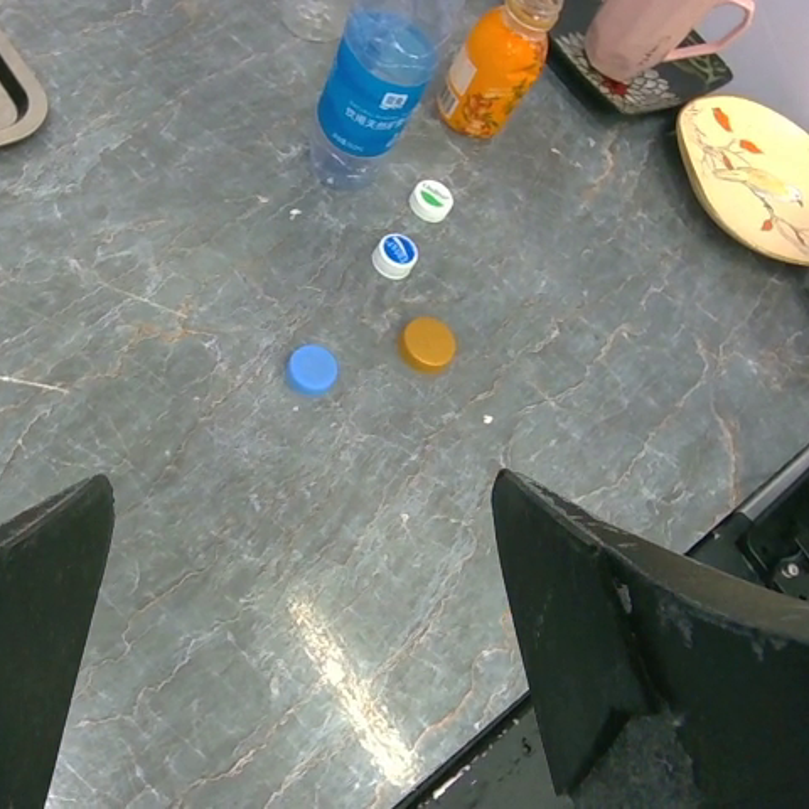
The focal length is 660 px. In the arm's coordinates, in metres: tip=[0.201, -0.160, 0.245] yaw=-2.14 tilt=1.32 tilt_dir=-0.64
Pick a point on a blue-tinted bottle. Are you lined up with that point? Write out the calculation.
Blue-tinted bottle: pixel (385, 68)
Where the gripper would land if it went straight down: (200, 618)
Gap right in the picture ≈ 0.081 m
Gap up in the picture ≈ 0.314 m
Picture right, in the arm's axes = (cos(yaw), sin(yaw)) = (cos(-2.14), sin(-2.14)) = (-0.539, -0.842)
Picture up, in the arm's axes = (-sin(yaw), cos(yaw)) = (0.842, -0.539)
Move = gap right × picture right + gap up × picture up = 0.081 × (-0.539, -0.842) + 0.314 × (0.842, -0.539) = (0.221, -0.237) m
New position = tip + move = (0.201, -0.160) + (0.221, -0.237) = (0.422, -0.397) m
Length of the move = √(0.221² + (-0.237)²) = 0.324 m
Lined up (within 0.02 m)? 0.324 ≥ 0.02, so no
